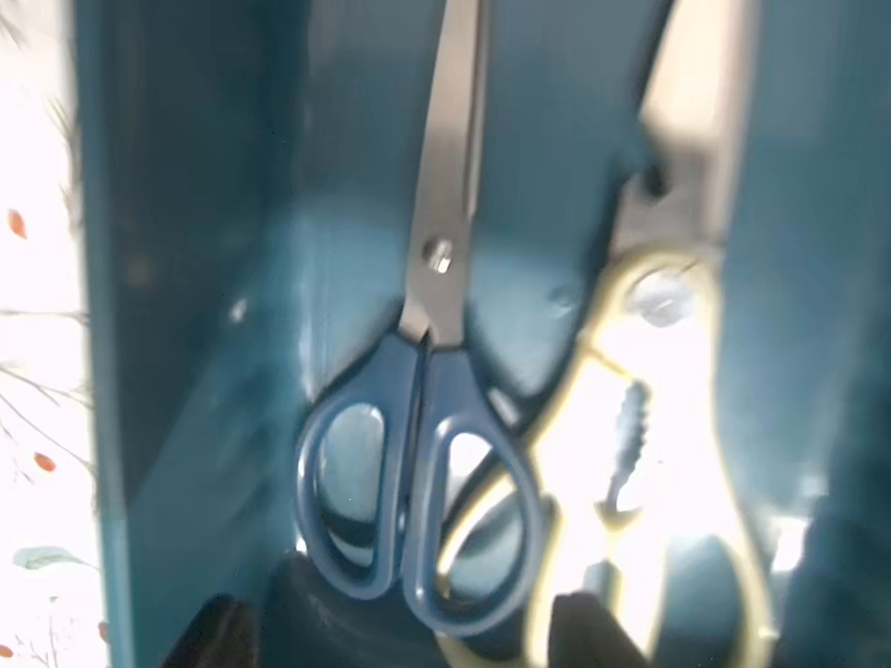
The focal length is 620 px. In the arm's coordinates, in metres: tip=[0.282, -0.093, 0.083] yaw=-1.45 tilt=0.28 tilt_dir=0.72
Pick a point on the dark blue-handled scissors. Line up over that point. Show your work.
Dark blue-handled scissors: pixel (415, 381)
Going straight down, the gripper lands at: (432, 433)
Gap right in the picture: about -0.005 m
Gap up in the picture: about 0.012 m
Picture right, in the arm's axes = (cos(yaw), sin(yaw)) = (cos(-1.45), sin(-1.45)) = (0.121, -0.993)
Picture up, in the arm's axes = (-sin(yaw), cos(yaw)) = (0.993, 0.121)
Move = gap right * picture right + gap up * picture up = -0.005 * (0.121, -0.993) + 0.012 * (0.993, 0.121) = (0.011, 0.006) m
New position = tip + move = (0.282, -0.093) + (0.011, 0.006) = (0.293, -0.087) m
Distance to move = sqrt(0.011^2 + 0.006^2) = 0.013 m
Lined up before moving (within 0.02 m)? 0.013 < 0.02, so yes
